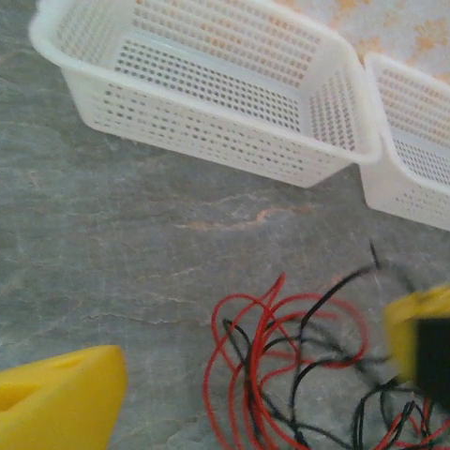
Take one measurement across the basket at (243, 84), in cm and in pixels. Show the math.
Physical size: about 34.4 cm
Opposite edges: (31, 23), (370, 118)
Size in the image = sqrt((370 - 31)^2 + (118 - 23)^2) = 352 px
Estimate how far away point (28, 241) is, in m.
0.305
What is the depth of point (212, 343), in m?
0.325
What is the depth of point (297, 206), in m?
0.459
